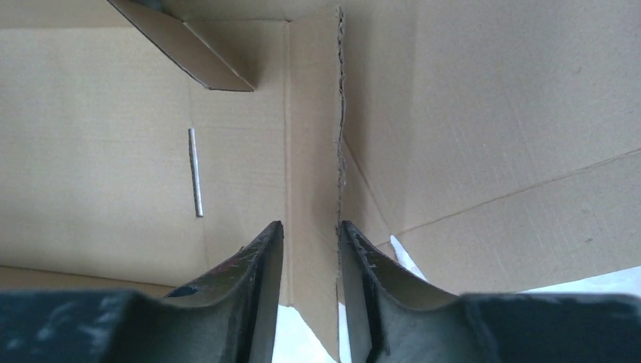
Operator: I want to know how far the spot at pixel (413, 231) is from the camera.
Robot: 19.7 cm
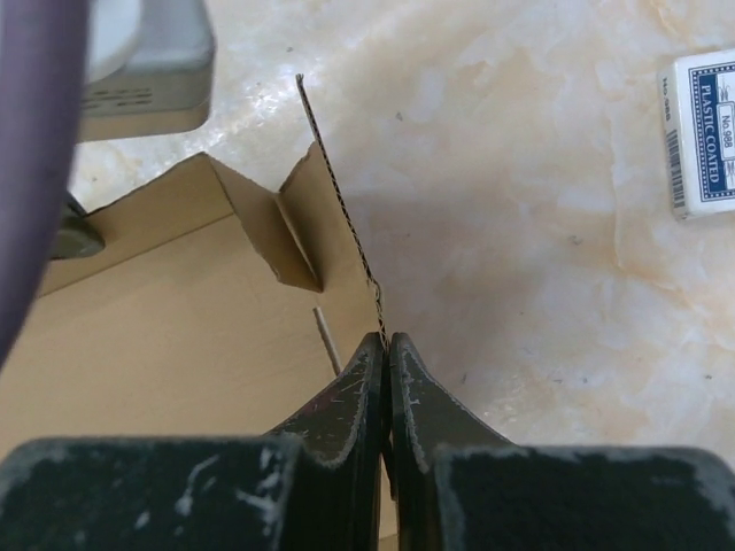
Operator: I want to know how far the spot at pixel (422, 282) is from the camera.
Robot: 24.0 cm
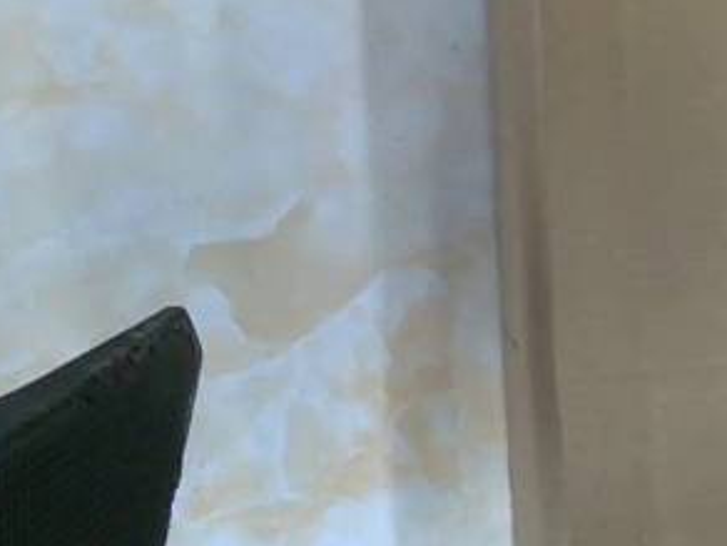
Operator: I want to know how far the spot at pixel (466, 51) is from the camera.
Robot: 24.5 cm
